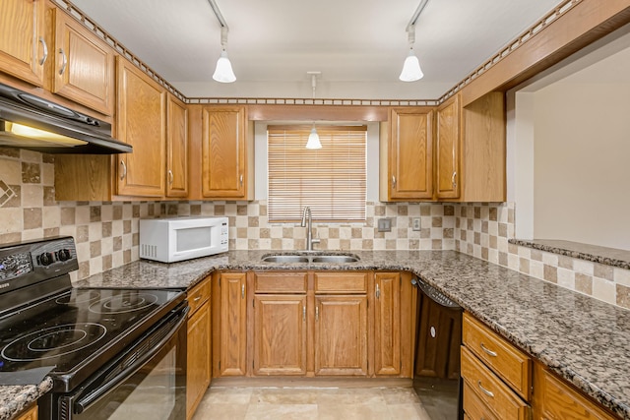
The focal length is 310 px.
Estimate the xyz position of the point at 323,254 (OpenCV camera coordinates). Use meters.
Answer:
(0.07, 0.38, 2.65)

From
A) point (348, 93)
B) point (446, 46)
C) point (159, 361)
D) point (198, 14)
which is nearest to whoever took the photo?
point (159, 361)

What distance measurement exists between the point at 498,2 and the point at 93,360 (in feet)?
7.68

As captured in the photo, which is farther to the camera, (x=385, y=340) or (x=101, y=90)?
(x=385, y=340)

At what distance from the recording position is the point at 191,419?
6.14 ft

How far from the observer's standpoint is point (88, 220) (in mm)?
1788

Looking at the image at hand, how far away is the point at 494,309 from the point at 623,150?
2.59 m

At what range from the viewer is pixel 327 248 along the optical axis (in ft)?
8.97

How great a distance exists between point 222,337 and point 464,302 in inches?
61.9

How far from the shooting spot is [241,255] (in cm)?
249

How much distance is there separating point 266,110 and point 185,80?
845 mm

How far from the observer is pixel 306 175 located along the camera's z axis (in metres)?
2.79

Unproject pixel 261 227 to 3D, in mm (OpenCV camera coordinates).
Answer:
(-475, 157, 2730)

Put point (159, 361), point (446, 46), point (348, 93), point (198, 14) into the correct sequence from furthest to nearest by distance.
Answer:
1. point (348, 93)
2. point (446, 46)
3. point (198, 14)
4. point (159, 361)

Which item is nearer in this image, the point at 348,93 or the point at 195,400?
the point at 195,400

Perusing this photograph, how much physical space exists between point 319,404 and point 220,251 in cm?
128

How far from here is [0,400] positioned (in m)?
0.69

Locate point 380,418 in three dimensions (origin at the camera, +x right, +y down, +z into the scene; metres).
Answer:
(0.40, 1.28, 1.90)

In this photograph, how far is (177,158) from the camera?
7.23ft

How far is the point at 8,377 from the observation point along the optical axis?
30.7 inches

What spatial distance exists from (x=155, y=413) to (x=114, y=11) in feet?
6.66

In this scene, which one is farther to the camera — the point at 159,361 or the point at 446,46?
the point at 446,46

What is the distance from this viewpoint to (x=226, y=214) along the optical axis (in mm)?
2715
